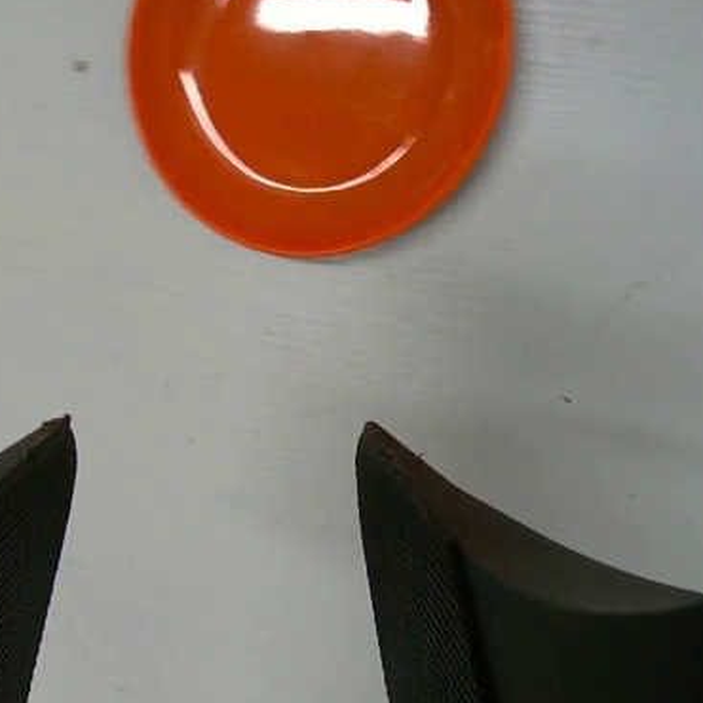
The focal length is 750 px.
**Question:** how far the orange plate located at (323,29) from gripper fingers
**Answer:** 205 millimetres

